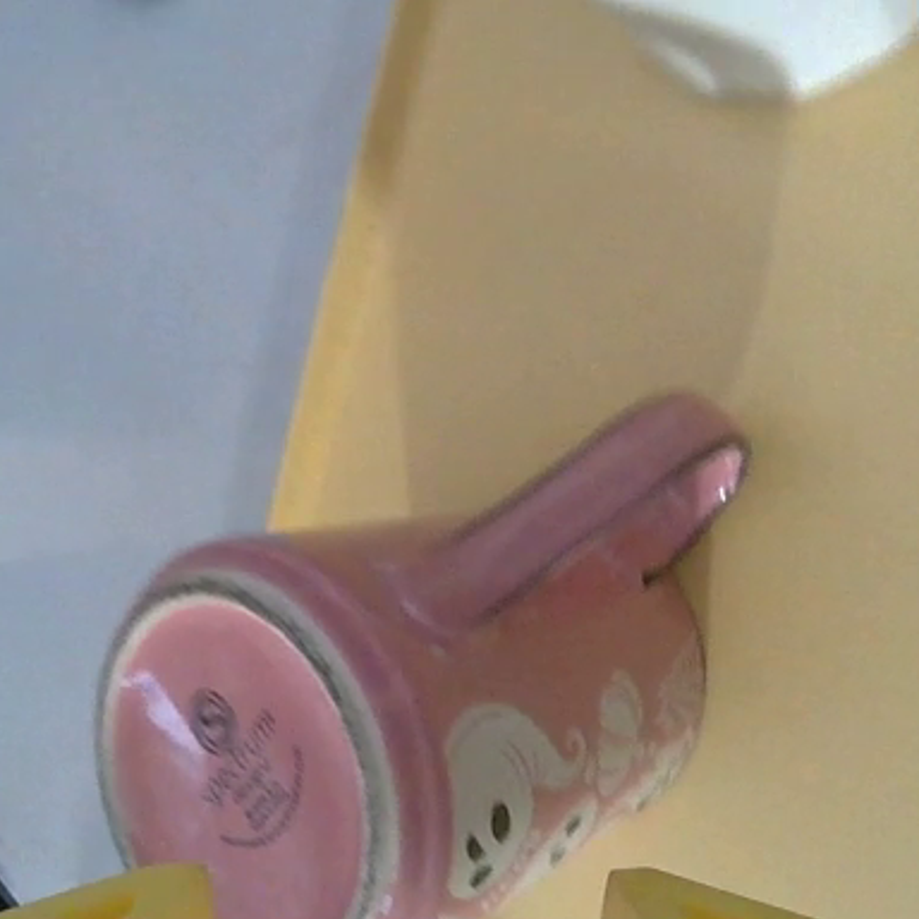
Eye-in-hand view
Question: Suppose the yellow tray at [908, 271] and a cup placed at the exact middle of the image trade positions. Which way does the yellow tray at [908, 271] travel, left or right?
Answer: left

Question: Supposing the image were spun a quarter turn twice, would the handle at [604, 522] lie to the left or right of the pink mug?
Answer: left

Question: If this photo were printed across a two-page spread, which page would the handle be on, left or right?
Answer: right

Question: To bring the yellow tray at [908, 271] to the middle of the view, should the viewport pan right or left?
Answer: right

